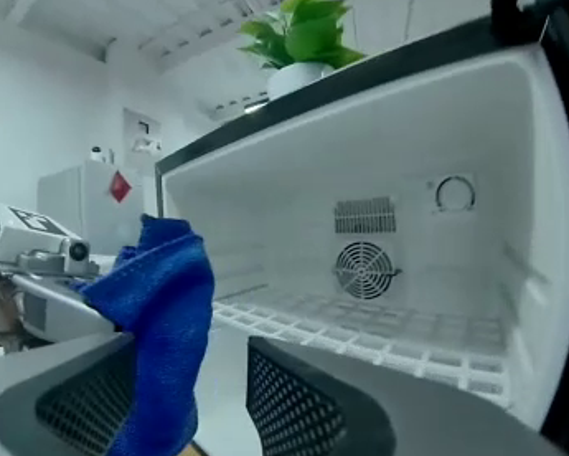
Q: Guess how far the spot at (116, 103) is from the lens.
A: Around 1.668m
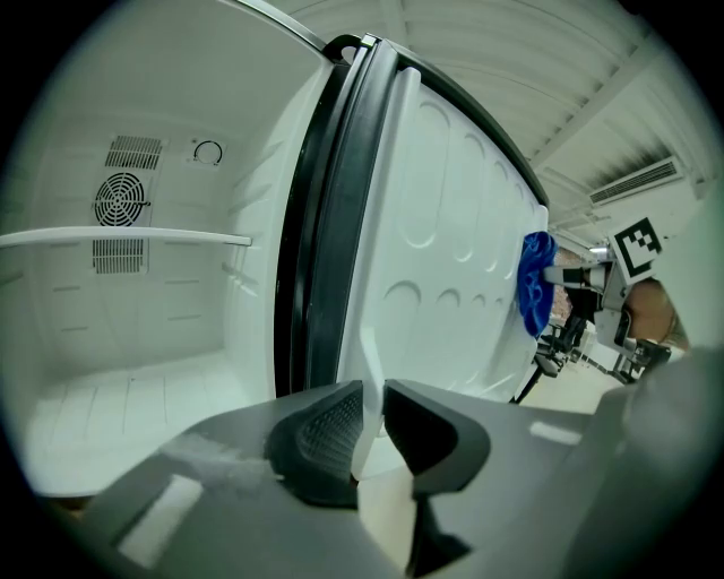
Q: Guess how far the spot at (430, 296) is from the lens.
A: Around 0.158m
